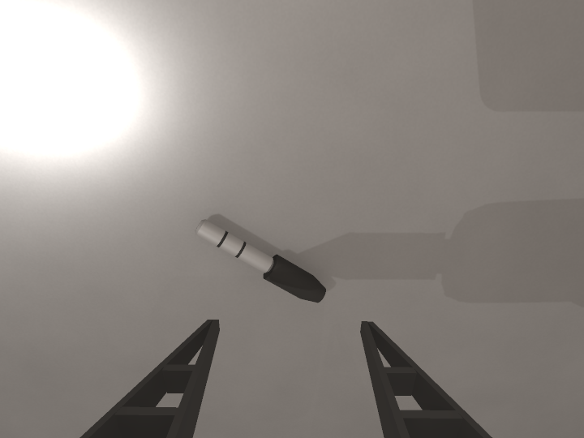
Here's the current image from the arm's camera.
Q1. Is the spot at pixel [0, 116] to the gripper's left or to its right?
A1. left

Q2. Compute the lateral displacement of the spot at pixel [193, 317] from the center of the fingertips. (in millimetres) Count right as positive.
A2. -41

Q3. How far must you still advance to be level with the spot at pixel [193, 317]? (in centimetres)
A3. 3.4

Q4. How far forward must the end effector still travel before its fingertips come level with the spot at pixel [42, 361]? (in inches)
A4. 1.3

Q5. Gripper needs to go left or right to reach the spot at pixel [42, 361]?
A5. left

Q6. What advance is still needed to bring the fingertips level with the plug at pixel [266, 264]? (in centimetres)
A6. 2.6

